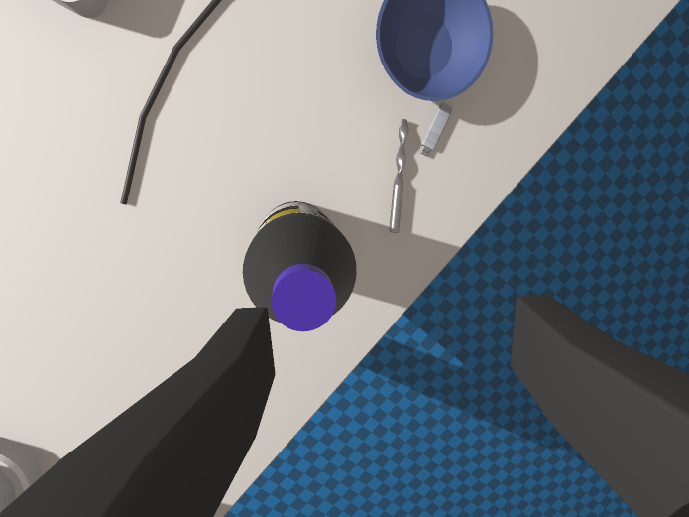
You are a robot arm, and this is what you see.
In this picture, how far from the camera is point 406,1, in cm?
I'd say 31.1 centimetres.

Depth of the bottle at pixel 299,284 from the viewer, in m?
Maybe 0.177 metres.

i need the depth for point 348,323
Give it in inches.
It's roughly 14.8 inches from the lens.

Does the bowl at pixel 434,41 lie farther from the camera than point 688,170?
Nope.

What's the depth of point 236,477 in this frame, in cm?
Somewhere near 39.4 centimetres.

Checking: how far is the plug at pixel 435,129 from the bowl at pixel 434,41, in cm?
Estimated: 7.2 centimetres.

